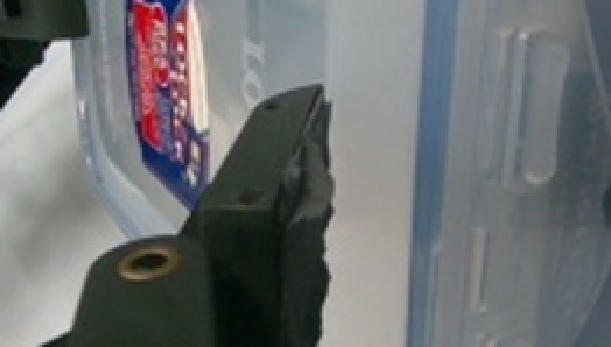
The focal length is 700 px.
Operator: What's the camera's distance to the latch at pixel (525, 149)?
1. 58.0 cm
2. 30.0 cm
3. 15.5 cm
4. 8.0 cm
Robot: 4.
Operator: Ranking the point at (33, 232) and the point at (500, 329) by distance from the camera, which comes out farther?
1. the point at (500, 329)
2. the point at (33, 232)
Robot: 2.
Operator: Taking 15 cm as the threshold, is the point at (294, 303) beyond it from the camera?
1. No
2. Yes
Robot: 1.
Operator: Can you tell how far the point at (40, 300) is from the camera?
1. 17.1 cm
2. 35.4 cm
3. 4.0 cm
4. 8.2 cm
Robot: 2.
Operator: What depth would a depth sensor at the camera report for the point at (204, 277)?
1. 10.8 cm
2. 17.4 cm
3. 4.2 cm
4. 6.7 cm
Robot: 4.
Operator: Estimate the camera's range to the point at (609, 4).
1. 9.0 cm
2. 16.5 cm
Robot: 1.
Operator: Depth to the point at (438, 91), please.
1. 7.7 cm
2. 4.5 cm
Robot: 1.
